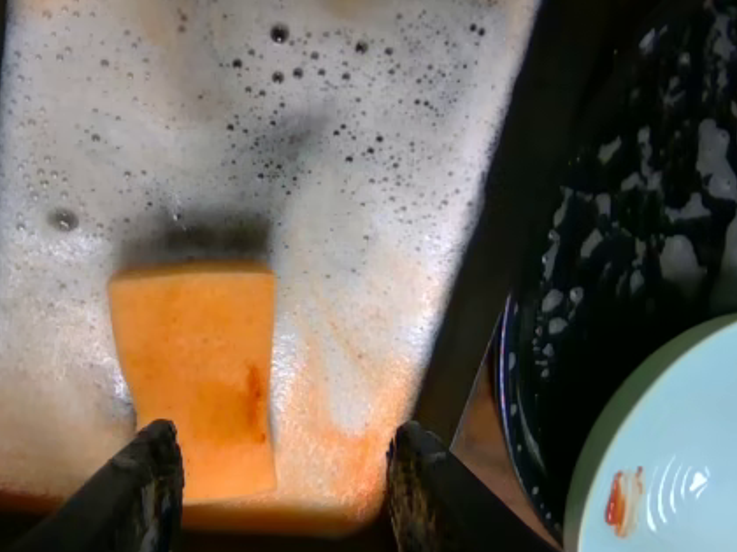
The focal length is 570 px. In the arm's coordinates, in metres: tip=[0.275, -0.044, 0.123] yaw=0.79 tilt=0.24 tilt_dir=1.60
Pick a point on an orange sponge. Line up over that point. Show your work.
Orange sponge: at (195, 374)
Going straight down, the gripper lands at: (232, 265)
Error right in the picture ≈ -0.014 m
Error up in the picture ≈ -0.039 m
Picture right, in the arm's axes = (cos(yaw), sin(yaw)) = (cos(0.79), sin(0.79)) = (0.704, 0.710)
Picture up, in the arm's axes = (-sin(yaw), cos(yaw)) = (-0.710, 0.704)
Move = error right · picture right + error up · picture up = -0.014 · (0.704, 0.710) + (-0.039) · (-0.710, 0.704) = (0.018, -0.037) m
Goal = tip + move = (0.275, -0.044) + (0.018, -0.037) = (0.293, -0.081) m
Length of the move = √(0.018² + (-0.037)²) = 0.041 m
Already lined up (within 0.02 m)? 0.041 ≥ 0.02, so no
